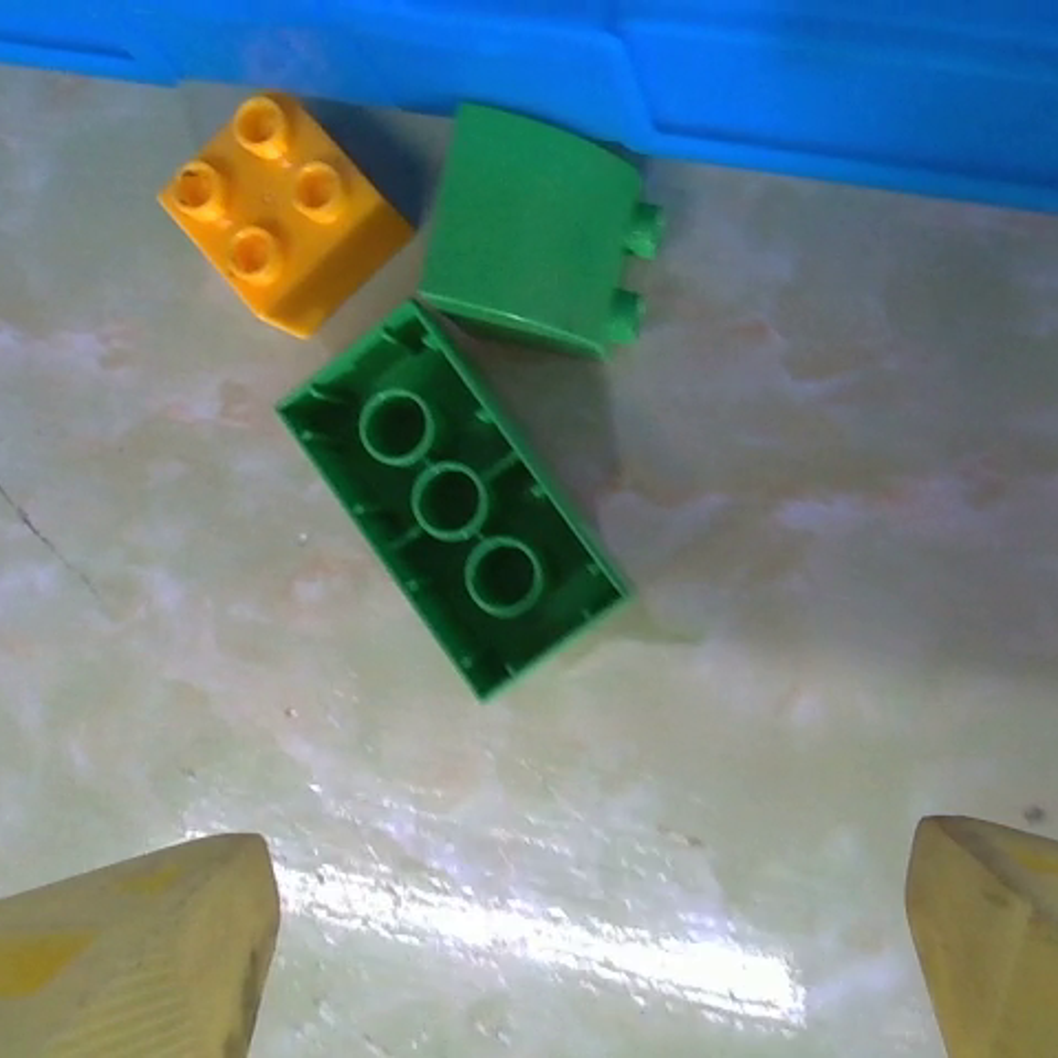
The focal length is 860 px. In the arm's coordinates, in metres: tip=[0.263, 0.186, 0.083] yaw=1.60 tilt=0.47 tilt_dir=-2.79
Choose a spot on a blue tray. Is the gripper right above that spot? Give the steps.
Blue tray: at (1041, 104)
Going straight down, the gripper lands at: (649, 724)
Error right in the image ≈ 0.058 m
Error up in the image ≈ 0.089 m
Image right, in the arm's axes = (cos(yaw), sin(yaw)) = (cos(1.60), sin(1.60)) = (-0.029, 1.000)
Image up, in the arm's axes = (-sin(yaw), cos(yaw)) = (-1.000, -0.029)
Move = error right × image right + error up × image up = 0.058 × (-0.029, 1.000) + 0.089 × (-1.000, -0.029) = (-0.091, 0.055) m
Goal = tip + move = (0.263, 0.186) + (-0.091, 0.055) = (0.172, 0.241) m
Length of the move = √((-0.091)² + 0.055²) = 0.106 m
Lined up (within 0.02 m)? 0.106 ≥ 0.02, so no
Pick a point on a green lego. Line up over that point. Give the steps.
Green lego: at (541, 214)
Going straight down, the gripper lands at: (649, 724)
Error right in the image ≈ -0.012 m
Error up in the image ≈ 0.090 m
Image right, in the arm's axes = (cos(yaw), sin(yaw)) = (cos(1.60), sin(1.60)) = (-0.029, 1.000)
Image up, in the arm's axes = (-sin(yaw), cos(yaw)) = (-1.000, -0.029)
Move = error right × image right + error up × image up = -0.012 × (-0.029, 1.000) + 0.090 × (-1.000, -0.029) = (-0.090, -0.015) m
Goal = tip + move = (0.263, 0.186) + (-0.090, -0.015) = (0.173, 0.171) m
Length of the move = √((-0.090)² + (-0.015)²) = 0.091 m
Already lined up (within 0.02 m)? 0.091 ≥ 0.02, so no
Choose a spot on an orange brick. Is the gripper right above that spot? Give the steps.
Orange brick: at (276, 208)
Going straight down, the gripper lands at: (649, 724)
Error right in the image ≈ -0.061 m
Error up in the image ≈ 0.097 m
Image right, in the arm's axes = (cos(yaw), sin(yaw)) = (cos(1.60), sin(1.60)) = (-0.029, 1.000)
Image up, in the arm's axes = (-sin(yaw), cos(yaw)) = (-1.000, -0.029)
Move = error right × image right + error up × image up = -0.061 × (-0.029, 1.000) + 0.097 × (-1.000, -0.029) = (-0.095, -0.064) m
Goal = tip + move = (0.263, 0.186) + (-0.095, -0.064) = (0.168, 0.122) m
Length of the move = √((-0.095)² + (-0.064)²) = 0.115 m
Lined up (within 0.02 m)? 0.115 ≥ 0.02, so no
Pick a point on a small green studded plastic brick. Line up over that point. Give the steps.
Small green studded plastic brick: at (400, 428)
Going straight down, the gripper lands at: (649, 724)
Error right in the image ≈ -0.041 m
Error up in the image ≈ 0.057 m
Image right, in the arm's axes = (cos(yaw), sin(yaw)) = (cos(1.60), sin(1.60)) = (-0.029, 1.000)
Image up, in the arm's axes = (-sin(yaw), cos(yaw)) = (-1.000, -0.029)
Move = error right × image right + error up × image up = -0.041 × (-0.029, 1.000) + 0.057 × (-1.000, -0.029) = (-0.056, -0.043) m
Goal = tip + move = (0.263, 0.186) + (-0.056, -0.043) = (0.207, 0.143) m
Length of the move = √((-0.056)² + (-0.043)²) = 0.071 m
Already lined up (within 0.02 m)? 0.071 ≥ 0.02, so no
